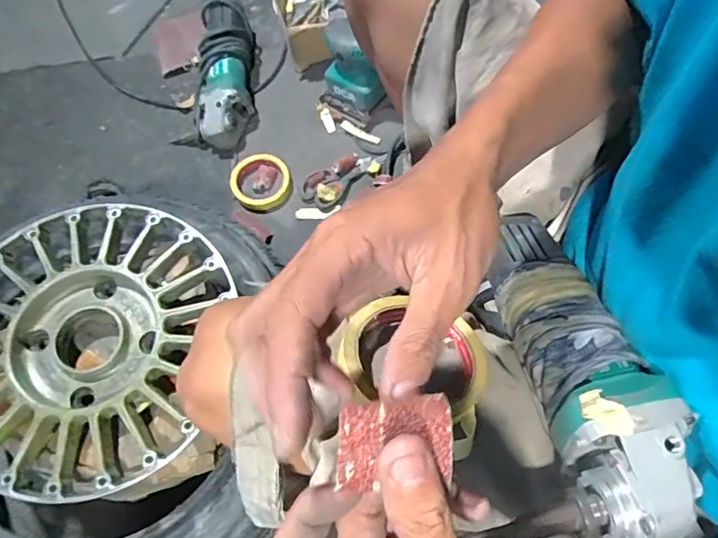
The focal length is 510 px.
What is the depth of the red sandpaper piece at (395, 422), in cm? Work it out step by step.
Edges: (338, 443), (453, 443)
True size: about 4.3 cm
Size in the image = 453 - 338 = 115 px
Depth = focal length * true size / size in the image = 510 * 4.3 / 115 = 19.1 cm
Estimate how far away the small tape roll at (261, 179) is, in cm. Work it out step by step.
Edges: (229, 183), (293, 183)
True size: about 10.5 cm
Size in the image = 293 - 229 = 64 px
Depth = focal length * true size / size in the image = 510 * 10.5 / 64 = 83.7 cm
